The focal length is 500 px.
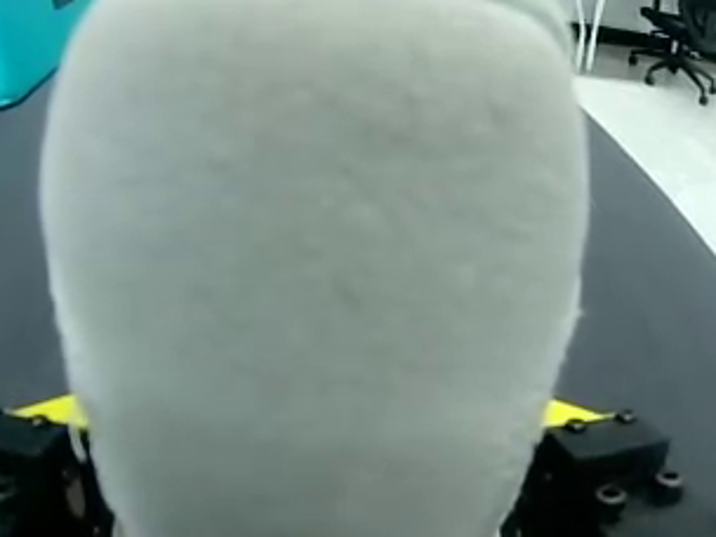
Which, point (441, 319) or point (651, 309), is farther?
point (651, 309)

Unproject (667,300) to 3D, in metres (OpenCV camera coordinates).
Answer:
(0.126, 0.016, 0.174)

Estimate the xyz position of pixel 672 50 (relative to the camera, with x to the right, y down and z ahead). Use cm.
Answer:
(212.6, -133.8, 255.8)

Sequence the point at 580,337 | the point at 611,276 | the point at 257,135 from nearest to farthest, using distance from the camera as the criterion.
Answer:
the point at 257,135 → the point at 580,337 → the point at 611,276

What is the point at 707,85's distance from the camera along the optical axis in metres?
2.52

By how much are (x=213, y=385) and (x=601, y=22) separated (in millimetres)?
3760

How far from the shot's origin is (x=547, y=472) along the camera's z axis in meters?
0.08

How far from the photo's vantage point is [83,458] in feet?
0.25

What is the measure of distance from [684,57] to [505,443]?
3449mm

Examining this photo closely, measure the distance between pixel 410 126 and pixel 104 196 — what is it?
3.0cm

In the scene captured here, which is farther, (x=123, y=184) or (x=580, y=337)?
(x=580, y=337)

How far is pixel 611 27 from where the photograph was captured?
2895 millimetres

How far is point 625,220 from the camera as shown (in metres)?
0.21

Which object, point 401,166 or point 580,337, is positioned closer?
point 401,166

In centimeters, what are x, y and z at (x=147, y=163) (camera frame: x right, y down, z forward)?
(-1.9, -1.0, 4.2)

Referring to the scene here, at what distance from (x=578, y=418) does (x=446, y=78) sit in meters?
0.07

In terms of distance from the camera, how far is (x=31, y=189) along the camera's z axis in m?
0.21

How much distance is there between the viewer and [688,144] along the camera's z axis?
1928 mm

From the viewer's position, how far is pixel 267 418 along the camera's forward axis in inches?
2.01

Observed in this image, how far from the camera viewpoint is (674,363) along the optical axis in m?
0.15

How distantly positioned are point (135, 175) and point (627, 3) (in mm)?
3808

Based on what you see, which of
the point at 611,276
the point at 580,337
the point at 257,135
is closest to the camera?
the point at 257,135

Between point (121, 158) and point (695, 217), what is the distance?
1927mm
